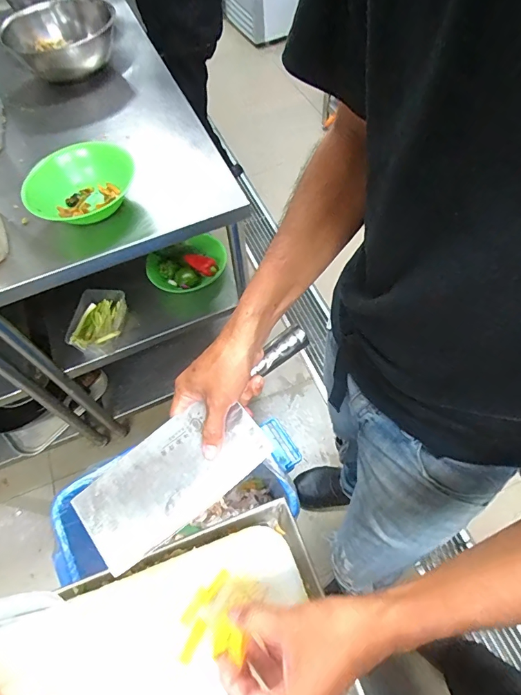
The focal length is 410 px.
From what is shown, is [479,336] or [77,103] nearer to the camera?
[479,336]

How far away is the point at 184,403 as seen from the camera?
465 millimetres

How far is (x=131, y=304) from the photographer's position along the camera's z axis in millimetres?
1101

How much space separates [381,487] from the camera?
624mm

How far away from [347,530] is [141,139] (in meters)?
0.98

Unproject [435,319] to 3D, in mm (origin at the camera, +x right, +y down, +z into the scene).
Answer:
(146, -23, 343)

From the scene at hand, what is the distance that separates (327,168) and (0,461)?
1.34 m

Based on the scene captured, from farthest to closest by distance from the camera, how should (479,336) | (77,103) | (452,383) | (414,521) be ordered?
(77,103), (414,521), (452,383), (479,336)

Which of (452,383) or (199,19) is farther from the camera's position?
(199,19)

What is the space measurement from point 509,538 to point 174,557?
0.35 meters

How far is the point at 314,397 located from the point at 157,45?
118.3 cm

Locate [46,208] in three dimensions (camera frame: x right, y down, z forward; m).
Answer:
(-0.393, -0.256, 0.742)

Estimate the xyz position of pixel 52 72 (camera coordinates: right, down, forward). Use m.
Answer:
(-0.512, -0.675, 0.990)

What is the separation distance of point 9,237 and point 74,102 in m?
0.50

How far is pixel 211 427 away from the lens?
441 millimetres

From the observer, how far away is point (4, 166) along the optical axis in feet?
3.08

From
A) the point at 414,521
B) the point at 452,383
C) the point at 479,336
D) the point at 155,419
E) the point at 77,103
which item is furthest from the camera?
the point at 155,419

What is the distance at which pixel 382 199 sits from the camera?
0.33 metres

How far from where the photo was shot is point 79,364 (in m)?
1.04

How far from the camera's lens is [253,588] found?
0.46 meters

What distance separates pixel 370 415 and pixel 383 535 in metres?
0.20

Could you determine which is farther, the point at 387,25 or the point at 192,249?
the point at 192,249

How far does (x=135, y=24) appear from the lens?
123.0cm
